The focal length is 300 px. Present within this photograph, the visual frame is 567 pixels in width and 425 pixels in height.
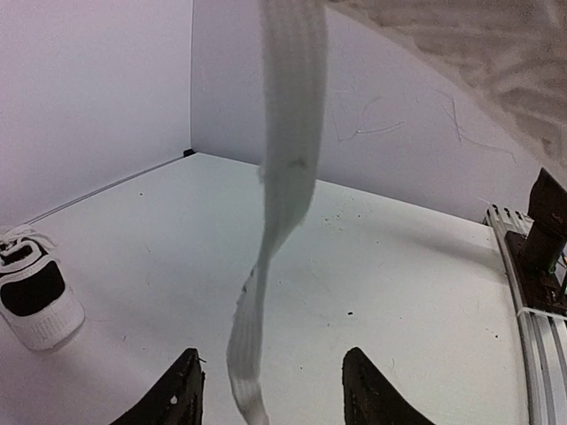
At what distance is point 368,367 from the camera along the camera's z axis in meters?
0.076

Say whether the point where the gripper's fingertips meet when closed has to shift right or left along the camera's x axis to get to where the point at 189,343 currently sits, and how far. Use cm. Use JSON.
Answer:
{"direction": "left", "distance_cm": 7.8}

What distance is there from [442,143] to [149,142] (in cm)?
64.3

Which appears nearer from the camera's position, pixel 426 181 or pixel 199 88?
pixel 426 181

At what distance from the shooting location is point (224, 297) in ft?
1.004

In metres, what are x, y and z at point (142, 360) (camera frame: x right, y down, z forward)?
(-0.116, 0.133, 0.221)

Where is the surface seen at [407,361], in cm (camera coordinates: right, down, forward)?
(12.1, 14.1, 23.3)

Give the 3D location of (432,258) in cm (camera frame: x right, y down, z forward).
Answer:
(22.1, 7.2, 38.3)

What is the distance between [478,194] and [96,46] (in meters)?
0.808

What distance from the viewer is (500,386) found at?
192 mm

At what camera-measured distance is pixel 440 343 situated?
0.818ft

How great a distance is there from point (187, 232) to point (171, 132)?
16.31 inches

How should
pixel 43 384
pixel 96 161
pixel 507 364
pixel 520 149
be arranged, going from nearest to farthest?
pixel 43 384
pixel 507 364
pixel 520 149
pixel 96 161

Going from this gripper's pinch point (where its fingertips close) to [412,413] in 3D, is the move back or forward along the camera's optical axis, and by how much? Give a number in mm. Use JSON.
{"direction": "back", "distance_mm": 40}

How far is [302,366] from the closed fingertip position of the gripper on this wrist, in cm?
16.3

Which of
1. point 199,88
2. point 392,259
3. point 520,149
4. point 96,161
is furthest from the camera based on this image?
point 199,88

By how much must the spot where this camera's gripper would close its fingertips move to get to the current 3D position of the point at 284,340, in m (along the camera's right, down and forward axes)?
(0.008, 0.070, 0.164)

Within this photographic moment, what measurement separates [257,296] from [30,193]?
0.465 meters

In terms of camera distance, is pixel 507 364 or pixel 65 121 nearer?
pixel 507 364

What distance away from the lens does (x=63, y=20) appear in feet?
1.248

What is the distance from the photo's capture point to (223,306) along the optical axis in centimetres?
29.2

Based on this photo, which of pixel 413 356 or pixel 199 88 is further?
pixel 199 88

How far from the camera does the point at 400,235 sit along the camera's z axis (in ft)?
1.433

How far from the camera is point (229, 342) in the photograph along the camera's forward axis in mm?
253

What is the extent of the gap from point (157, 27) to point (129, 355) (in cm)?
66.7

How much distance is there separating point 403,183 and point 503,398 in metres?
0.449

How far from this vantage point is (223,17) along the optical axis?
61.9 centimetres
